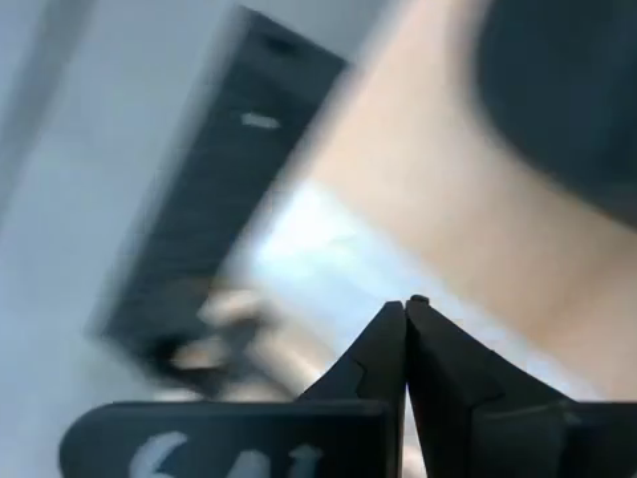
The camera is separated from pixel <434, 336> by 8.0 centimeters.
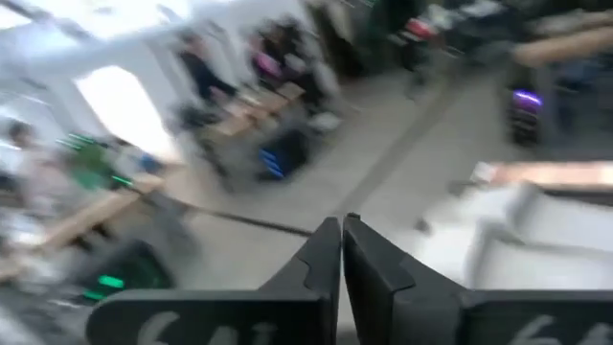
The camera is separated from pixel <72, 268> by 231.8 centimeters.
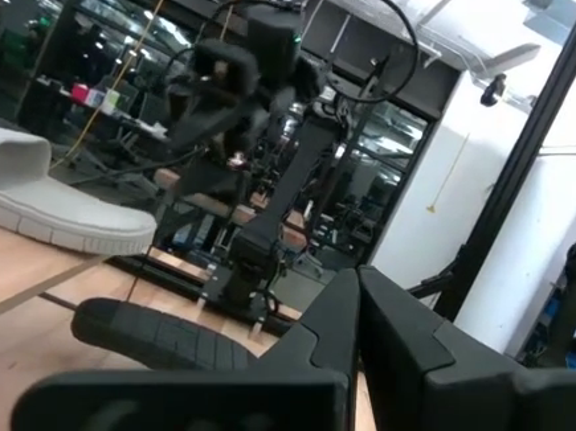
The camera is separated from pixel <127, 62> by 469.3 centimeters.
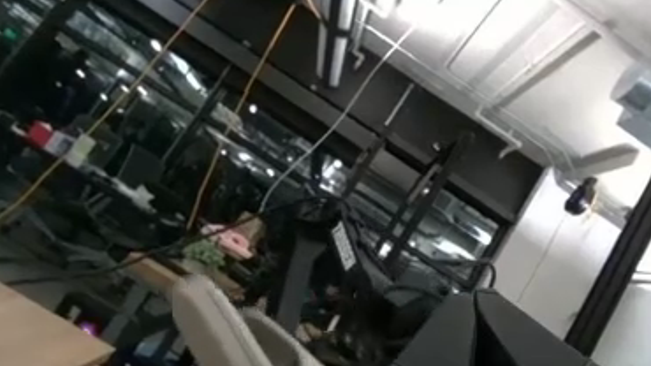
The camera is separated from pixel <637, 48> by 312.9 centimeters.
